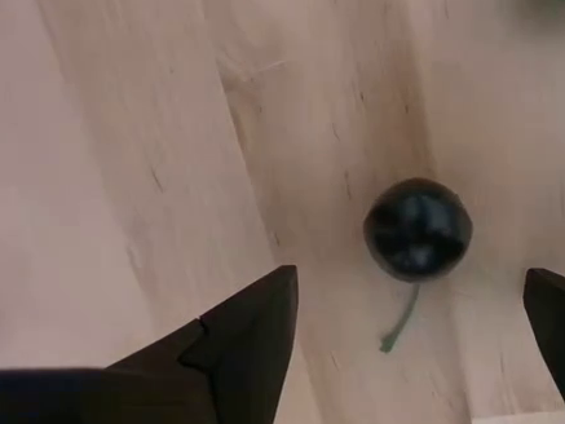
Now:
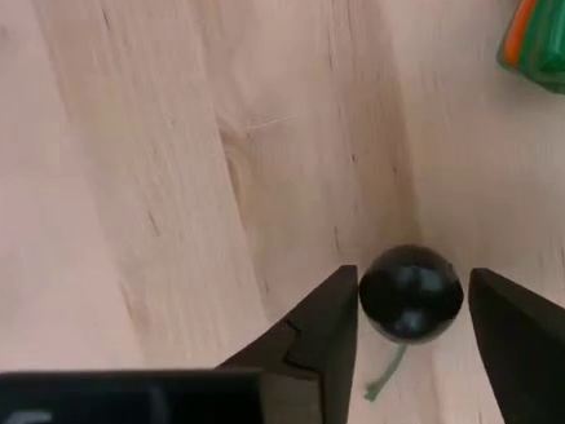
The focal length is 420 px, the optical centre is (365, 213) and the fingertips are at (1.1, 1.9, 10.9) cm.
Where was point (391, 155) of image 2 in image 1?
[401, 92]
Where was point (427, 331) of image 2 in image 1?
[436, 268]
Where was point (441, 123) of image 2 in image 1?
[453, 53]
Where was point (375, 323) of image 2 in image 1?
[384, 263]
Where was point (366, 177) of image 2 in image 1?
[376, 117]
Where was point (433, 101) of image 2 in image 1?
[444, 30]
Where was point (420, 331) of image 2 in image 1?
[430, 268]
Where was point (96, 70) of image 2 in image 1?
[89, 19]
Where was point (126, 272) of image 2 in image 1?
[131, 233]
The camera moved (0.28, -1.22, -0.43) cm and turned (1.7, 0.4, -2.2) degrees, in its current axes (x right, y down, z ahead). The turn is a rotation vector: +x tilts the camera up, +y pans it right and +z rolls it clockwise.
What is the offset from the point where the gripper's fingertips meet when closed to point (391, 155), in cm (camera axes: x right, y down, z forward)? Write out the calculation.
Same point in image 1: (401, 92)
Lens distortion: small
Corrected for the turn = (401, 92) rotated by (-1.7, -0.4, 2.2) degrees = (402, 107)
Shift in y = 107 - 155 = -48 px
Pixels from centre = 107 - 213 = -106 px
Depth = (focal length × move down - pixels from centre × move ahead) / shift = (420 × (-1.22) - (-106) × (-0.43)) / (-48) = (-512.4 - 45.58) / (-48) = -557.98 / (-48) = 11.6 cm
Right of the camera = (x - centre x) × depth / focal length = (391 - 365) × 11.6 / 420 = 0.7 cm
Down from the camera = (y - centre y) × depth / focal length = (155 - 213) × 11.6 / 420 = -1.6 cm
Offset = (right, down, depth) - fingertips = (0.7, -1.6, 11.6) - (1.1, 1.9, 10.9) = (-0.4, -3.5, 0.7) cm
Between the fingers? no
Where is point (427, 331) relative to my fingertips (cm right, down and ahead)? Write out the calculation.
Same point in image 1: (436, 268)
Lens distortion: small
Corrected for the turn = (436, 268) rotated by (-1.7, -0.4, 2.2) degrees = (431, 283)
Shift in y = 283 - 331 = -48 px
Pixels from centre = 283 - 213 = 70 px
Depth = (focal length × move down - pixels from centre × move ahead) / shift = (420 × (-1.22) - 70 × (-0.43)) / (-48) = (-512.4 - (-30.1)) / (-48) = -482.3 / (-48) = 10.0 cm
Right of the camera = (x - centre x) × depth / focal length = (427 - 365) × 10.0 / 420 = 1.5 cm
Down from the camera = (y - centre y) × depth / focal length = (331 - 213) × 10.0 / 420 = 2.8 cm
Offset = (right, down, depth) - fingertips = (1.5, 2.8, 10.0) - (1.1, 1.9, 10.9) = (0.4, 0.9, -0.9) cm
Between the fingers? yes
